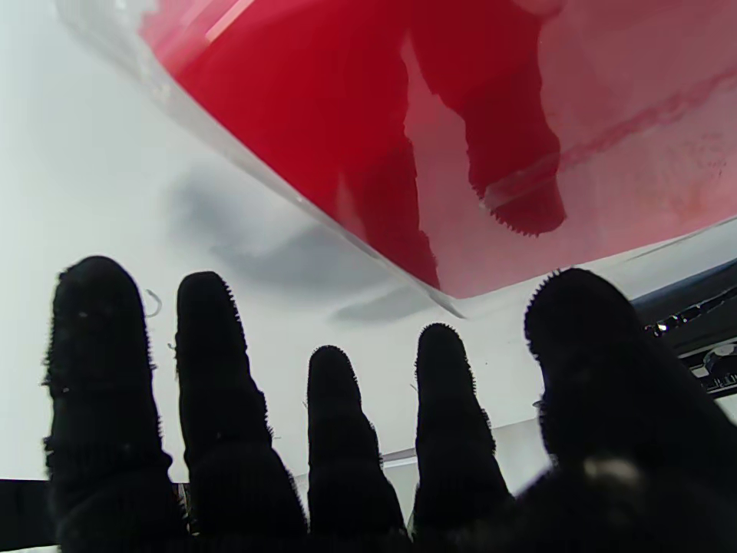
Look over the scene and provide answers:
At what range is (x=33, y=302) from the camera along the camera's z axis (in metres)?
0.160

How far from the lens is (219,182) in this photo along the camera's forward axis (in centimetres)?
12.1

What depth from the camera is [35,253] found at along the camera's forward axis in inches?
5.43

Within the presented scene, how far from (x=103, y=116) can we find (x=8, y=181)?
0.038 m

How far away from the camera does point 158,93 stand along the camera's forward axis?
0.097 metres

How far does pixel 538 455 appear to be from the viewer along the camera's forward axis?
51.6 centimetres

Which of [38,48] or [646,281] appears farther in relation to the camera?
[646,281]

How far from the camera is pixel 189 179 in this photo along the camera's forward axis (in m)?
0.119

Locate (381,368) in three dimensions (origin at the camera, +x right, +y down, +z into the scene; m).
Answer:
(0.008, 0.058, 0.262)

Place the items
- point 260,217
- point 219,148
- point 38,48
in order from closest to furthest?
point 38,48
point 219,148
point 260,217

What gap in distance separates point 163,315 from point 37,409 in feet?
0.499

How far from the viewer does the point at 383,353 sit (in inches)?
9.56

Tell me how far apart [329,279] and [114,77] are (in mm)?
99

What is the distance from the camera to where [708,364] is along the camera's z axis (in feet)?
0.786

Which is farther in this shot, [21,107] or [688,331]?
[688,331]

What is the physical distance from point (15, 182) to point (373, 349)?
17.1 cm

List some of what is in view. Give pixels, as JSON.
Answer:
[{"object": "red lid", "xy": [586, 114]}]

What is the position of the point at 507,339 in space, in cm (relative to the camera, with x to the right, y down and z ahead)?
(8.2, 3.7, 24.7)
